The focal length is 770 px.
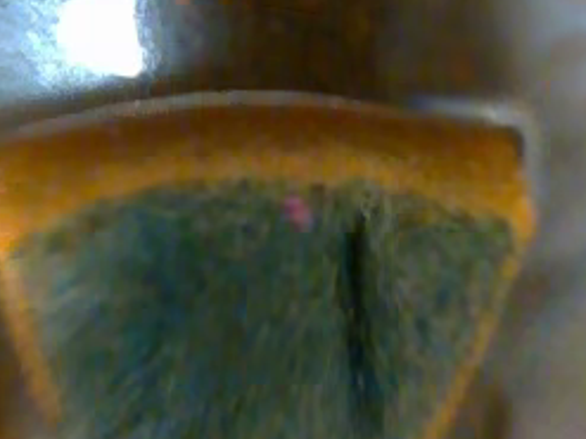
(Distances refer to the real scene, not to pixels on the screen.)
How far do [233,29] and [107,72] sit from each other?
15mm

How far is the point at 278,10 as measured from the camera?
8.2cm

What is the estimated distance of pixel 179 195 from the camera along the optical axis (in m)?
0.075

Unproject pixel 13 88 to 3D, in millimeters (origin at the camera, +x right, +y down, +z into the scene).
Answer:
(-31, -14, 83)

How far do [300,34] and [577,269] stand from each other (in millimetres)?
46

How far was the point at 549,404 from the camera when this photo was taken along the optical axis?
106mm

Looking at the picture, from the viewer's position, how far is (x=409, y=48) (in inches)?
3.36

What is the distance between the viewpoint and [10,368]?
9.4 cm

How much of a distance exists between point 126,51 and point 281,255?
2.8 centimetres

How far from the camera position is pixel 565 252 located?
0.098m

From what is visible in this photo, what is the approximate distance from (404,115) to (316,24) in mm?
14

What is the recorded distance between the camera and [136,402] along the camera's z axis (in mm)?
79

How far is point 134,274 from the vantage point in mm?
77

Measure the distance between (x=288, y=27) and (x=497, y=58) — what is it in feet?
0.078

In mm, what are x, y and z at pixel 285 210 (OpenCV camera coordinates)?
(-1, -1, 76)

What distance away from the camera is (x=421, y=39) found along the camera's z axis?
85mm

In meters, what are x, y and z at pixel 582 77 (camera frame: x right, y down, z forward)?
(0.033, -0.016, 0.090)

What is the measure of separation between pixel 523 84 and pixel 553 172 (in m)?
0.012
